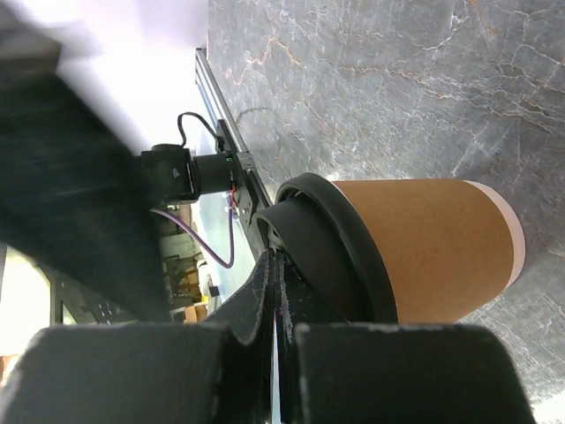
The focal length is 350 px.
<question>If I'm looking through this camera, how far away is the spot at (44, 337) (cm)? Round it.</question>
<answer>3 cm</answer>
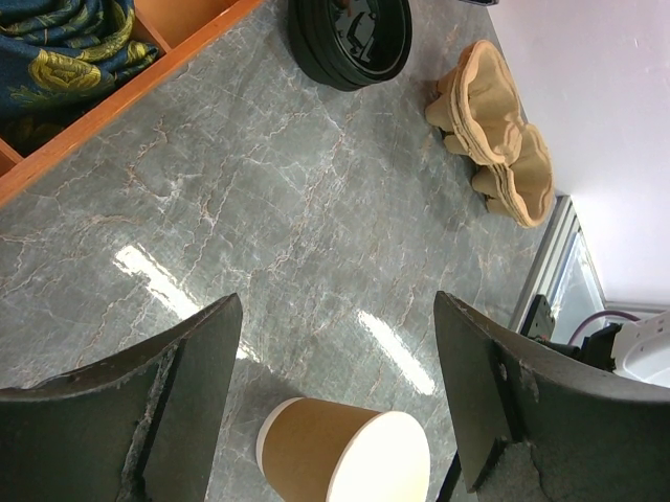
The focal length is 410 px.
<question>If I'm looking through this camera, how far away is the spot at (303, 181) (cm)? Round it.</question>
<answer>31 cm</answer>
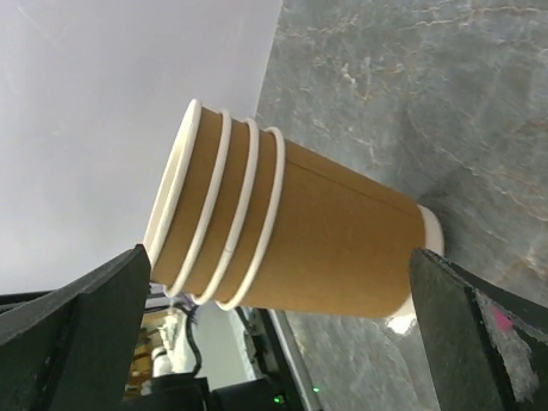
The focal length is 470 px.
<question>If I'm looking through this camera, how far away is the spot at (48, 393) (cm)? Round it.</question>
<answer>9 cm</answer>
